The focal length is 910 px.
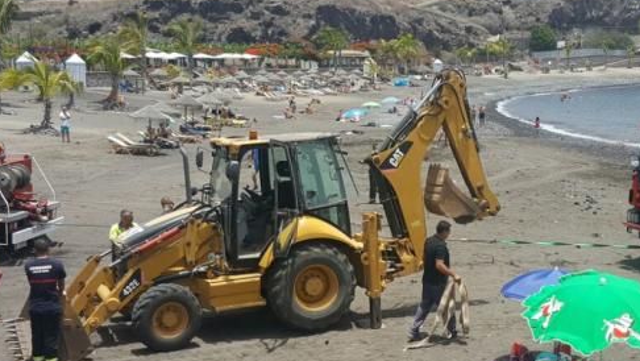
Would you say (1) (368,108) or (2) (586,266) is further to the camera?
(1) (368,108)

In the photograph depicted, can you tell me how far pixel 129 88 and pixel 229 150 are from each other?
5104cm

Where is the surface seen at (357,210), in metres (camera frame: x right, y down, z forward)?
(0.88, 0.69, 21.19)

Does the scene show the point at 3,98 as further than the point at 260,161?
Yes

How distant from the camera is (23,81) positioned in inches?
1461

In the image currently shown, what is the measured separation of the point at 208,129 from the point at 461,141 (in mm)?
26529

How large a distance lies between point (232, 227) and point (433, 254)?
7.97 ft

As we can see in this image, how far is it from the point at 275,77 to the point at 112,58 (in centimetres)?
3368

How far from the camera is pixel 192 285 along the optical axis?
429 inches

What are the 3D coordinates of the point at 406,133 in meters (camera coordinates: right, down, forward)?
(1.15, -0.62, 12.02)

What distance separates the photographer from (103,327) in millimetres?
11594

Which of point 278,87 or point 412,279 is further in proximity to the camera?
point 278,87

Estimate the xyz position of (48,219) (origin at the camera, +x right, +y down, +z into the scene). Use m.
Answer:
(-4.83, 0.70, 16.57)

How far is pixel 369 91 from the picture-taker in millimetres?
75037

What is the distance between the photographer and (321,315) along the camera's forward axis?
11.1 metres

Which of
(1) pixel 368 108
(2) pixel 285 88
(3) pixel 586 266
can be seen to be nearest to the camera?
(3) pixel 586 266

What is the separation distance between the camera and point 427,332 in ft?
36.3

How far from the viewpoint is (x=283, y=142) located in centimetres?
1104

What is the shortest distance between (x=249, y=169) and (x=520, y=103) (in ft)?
228

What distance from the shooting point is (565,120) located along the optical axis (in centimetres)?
6120

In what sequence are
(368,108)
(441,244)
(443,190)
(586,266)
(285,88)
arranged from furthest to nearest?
(285,88) → (368,108) → (586,266) → (443,190) → (441,244)

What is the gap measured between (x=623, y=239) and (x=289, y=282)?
10.0m

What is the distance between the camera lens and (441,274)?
34.7ft
